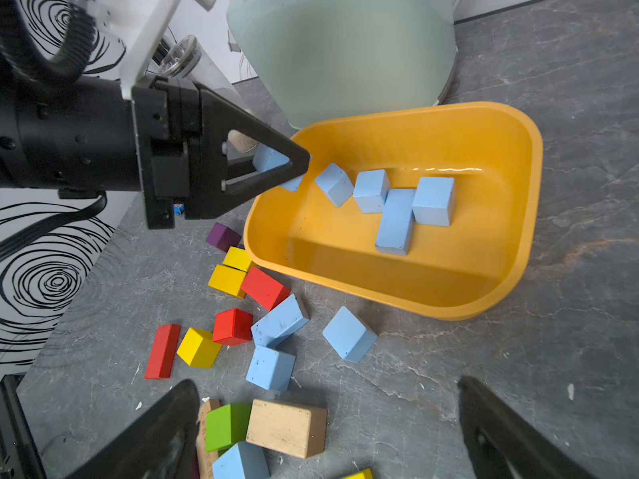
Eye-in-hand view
further back: the oblong brick @ (395,221) or the table @ (573,331) - the oblong brick
distance to the surface at (236,265) minus distance to the surface at (424,172) - 7.1 centimetres
shallower of the surface at (385,144) and the yellow tub @ (491,136) - the yellow tub @ (491,136)
range to the surface at (153,314) - 41.0 centimetres
camera depth of the surface at (584,349) - 16.9 centimetres
